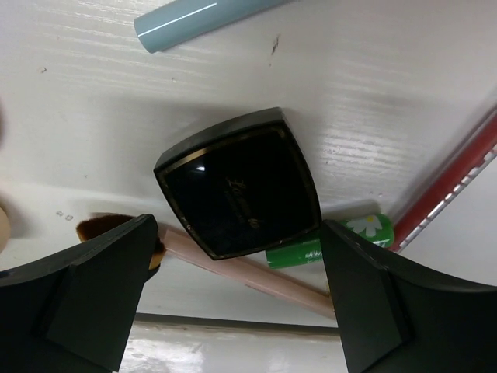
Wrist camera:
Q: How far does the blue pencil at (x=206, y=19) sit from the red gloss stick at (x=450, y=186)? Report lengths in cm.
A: 13.5 centimeters or so.
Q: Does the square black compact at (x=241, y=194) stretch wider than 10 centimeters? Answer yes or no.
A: no
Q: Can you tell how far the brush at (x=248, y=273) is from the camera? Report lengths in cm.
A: That's 18.2 centimeters.
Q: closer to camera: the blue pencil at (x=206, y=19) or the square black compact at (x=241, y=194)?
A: The blue pencil, it seems.
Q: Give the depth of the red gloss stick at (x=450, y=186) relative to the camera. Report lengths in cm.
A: Maybe 14.8 centimeters.
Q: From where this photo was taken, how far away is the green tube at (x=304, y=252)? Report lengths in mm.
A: 162 millimeters or so.
